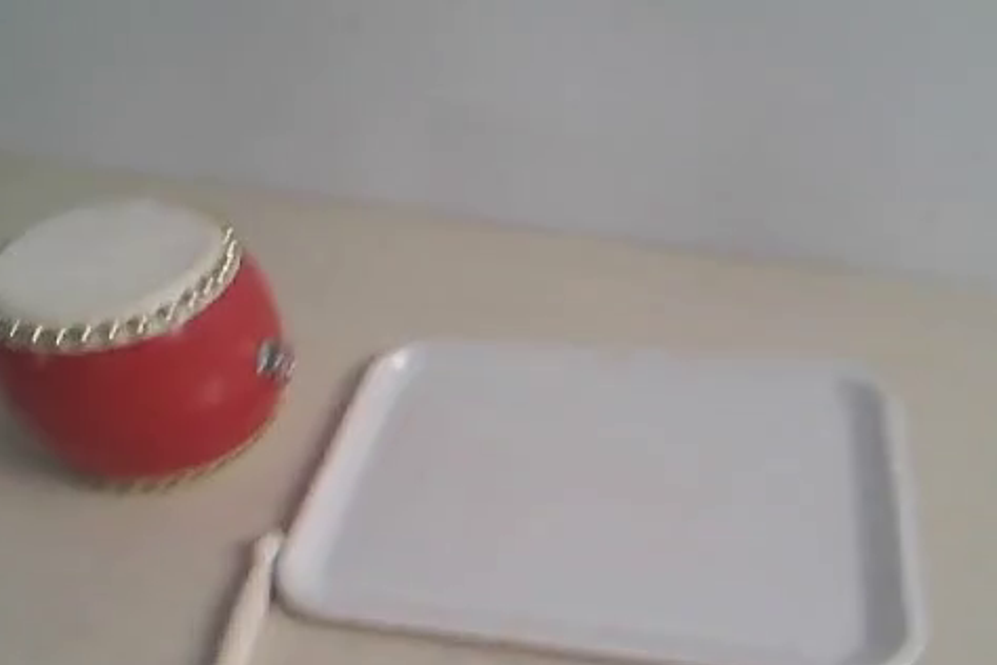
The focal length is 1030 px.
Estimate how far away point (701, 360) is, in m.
0.549
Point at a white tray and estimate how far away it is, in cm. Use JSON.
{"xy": [646, 506], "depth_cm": 47.5}
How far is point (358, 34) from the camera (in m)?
0.630
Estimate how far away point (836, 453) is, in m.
0.487
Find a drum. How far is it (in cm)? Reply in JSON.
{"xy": [129, 320], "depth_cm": 45.6}
